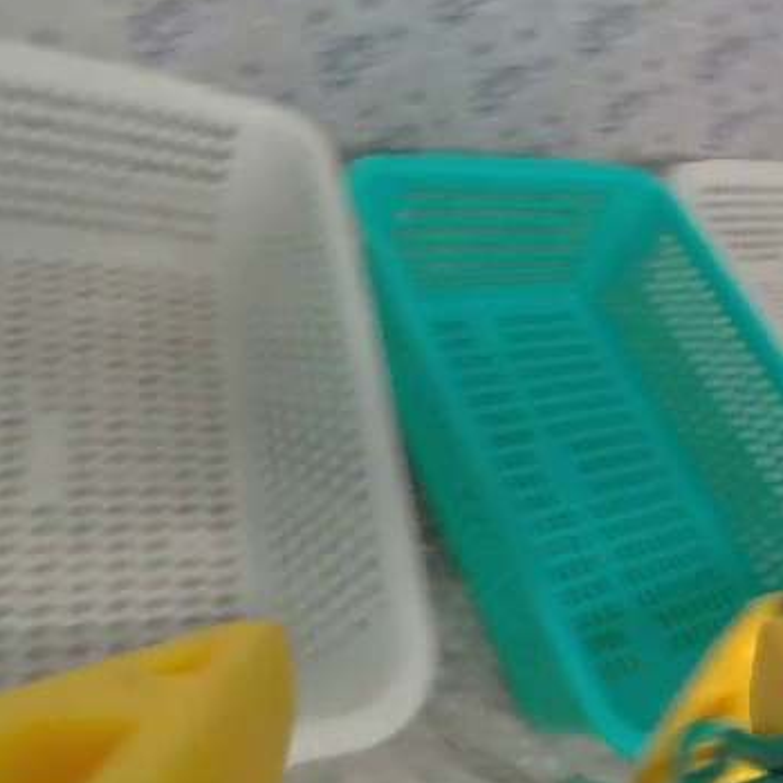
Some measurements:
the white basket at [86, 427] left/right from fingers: Left: 21.5 centimetres.
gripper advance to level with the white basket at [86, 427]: 30.3 centimetres.
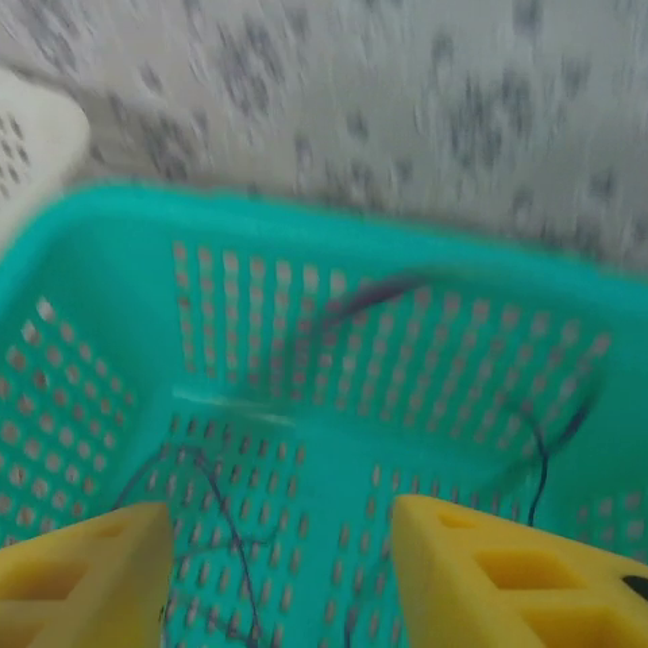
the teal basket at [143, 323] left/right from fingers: Left: 5.8 centimetres.
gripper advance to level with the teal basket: 13.9 centimetres.
